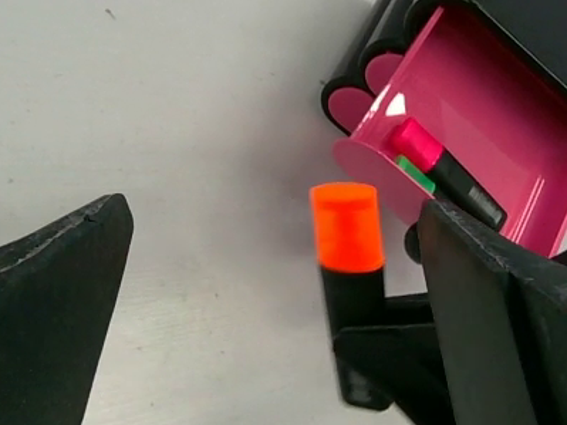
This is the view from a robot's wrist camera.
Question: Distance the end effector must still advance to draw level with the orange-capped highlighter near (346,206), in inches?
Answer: 1.4 in

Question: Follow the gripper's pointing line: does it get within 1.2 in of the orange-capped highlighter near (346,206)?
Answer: no

